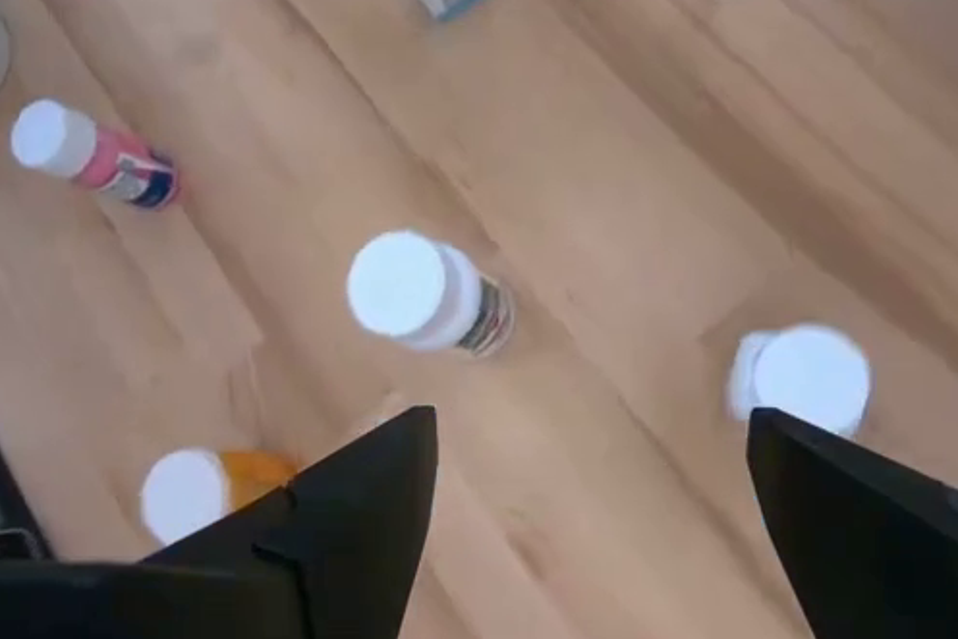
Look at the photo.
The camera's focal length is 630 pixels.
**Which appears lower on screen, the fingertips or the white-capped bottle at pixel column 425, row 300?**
In the frame, the fingertips appear lower than the white-capped bottle at pixel column 425, row 300.

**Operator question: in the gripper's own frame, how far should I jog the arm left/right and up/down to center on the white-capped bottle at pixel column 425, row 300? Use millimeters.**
Shift 56 mm to the left and 23 mm down.

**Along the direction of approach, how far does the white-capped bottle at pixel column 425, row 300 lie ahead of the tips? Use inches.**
About 5.5 in, forward only.

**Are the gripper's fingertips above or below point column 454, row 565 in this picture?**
In the picture, the gripper's fingertips are above point column 454, row 565.

